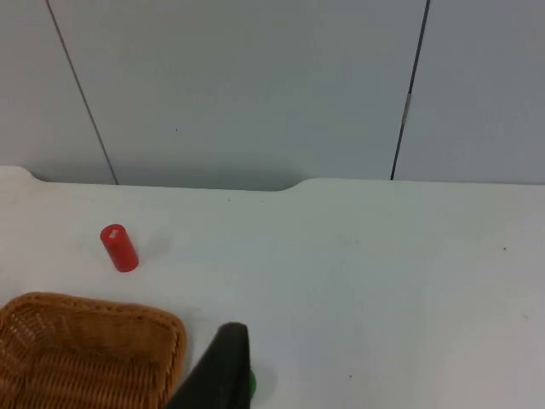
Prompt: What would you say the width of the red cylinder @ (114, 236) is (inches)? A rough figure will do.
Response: about 1 in

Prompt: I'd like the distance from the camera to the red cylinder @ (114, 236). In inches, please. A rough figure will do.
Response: about 23 in

